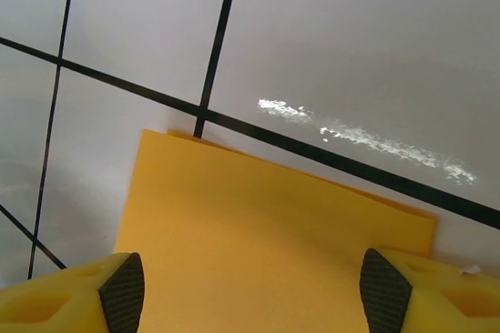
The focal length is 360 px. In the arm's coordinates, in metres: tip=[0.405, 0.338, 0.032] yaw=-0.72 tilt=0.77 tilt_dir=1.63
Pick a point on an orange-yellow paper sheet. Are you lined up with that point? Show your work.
Orange-yellow paper sheet: at (250, 243)
Going straight down, the gripper lands at: (283, 255)
Error right in the picture ≈ -0.011 m
Error up in the picture ≈ 0.002 m
Picture right, in the arm's axes = (cos(yaw), sin(yaw)) = (cos(-0.72), sin(-0.72)) = (0.752, -0.659)
Picture up, in the arm's axes = (-sin(yaw), cos(yaw)) = (0.659, 0.752)
Move = error right × picture right + error up × picture up = -0.011 × (0.752, -0.659) + 0.002 × (0.659, 0.752) = (-0.007, 0.009) m
Target = tip + move = (0.405, 0.338) + (-0.007, 0.009) = (0.398, 0.347) m
Length of the move = √((-0.007)² + 0.009²) = 0.011 m
Lined up (within 0.02 m)? 0.011 < 0.02, so yes
